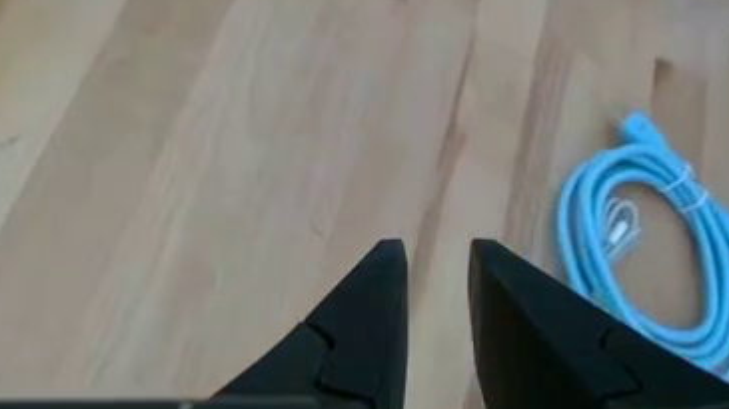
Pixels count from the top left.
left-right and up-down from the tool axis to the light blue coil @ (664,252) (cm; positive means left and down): (-17, 14)
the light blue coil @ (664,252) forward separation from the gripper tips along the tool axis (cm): 26
